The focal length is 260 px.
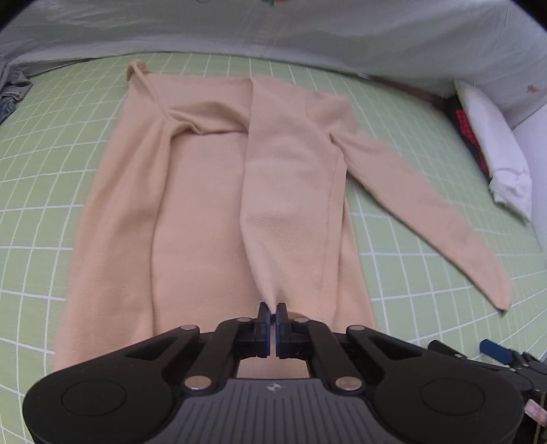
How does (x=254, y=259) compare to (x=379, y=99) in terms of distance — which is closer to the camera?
(x=254, y=259)

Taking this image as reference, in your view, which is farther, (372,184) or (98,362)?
(372,184)

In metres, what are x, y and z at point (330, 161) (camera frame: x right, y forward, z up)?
(0.059, 0.256, 0.094)

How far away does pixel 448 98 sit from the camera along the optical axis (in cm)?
49.2

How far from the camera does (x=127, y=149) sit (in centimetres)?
21.4

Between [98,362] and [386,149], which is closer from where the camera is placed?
[98,362]

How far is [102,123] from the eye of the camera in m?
0.25

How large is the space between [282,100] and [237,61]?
211 millimetres

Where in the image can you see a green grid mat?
[40, 170]

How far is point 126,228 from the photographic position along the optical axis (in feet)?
0.58

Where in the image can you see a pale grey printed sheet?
(308,27)

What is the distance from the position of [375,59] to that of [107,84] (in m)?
0.51

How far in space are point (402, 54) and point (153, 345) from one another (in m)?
0.61

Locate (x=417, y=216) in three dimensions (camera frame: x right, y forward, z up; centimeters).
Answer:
(18.3, 29.0, 4.3)

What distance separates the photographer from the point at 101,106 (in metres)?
0.26

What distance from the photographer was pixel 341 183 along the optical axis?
9.83 inches

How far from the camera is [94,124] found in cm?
24.4

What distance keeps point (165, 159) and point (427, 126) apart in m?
0.53

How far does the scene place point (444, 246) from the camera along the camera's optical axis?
11.00 inches
